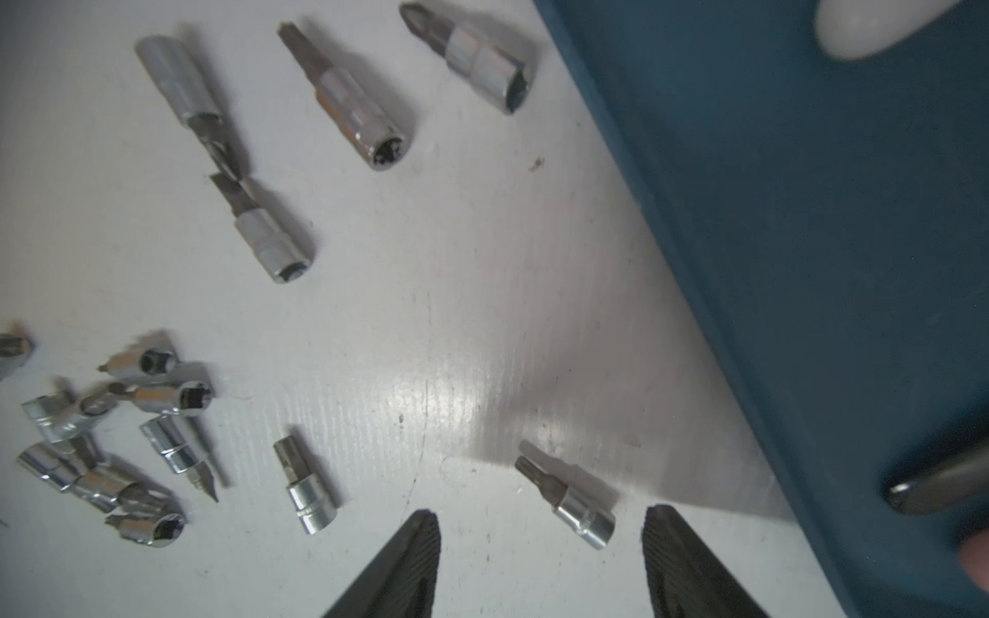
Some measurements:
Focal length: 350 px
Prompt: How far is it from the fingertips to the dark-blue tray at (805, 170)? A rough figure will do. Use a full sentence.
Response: The dark-blue tray at (805, 170) sits 0.10 m from the gripper's fingertips.

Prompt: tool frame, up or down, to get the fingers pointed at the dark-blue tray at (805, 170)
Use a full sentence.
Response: In the tool frame, the vertical direction toward the dark-blue tray at (805, 170) is up.

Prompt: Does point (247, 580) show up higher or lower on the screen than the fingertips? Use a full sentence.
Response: Point (247, 580) is lower in the picture.

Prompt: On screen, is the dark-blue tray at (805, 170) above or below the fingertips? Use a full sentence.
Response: The dark-blue tray at (805, 170) appears above the fingertips in the photo.

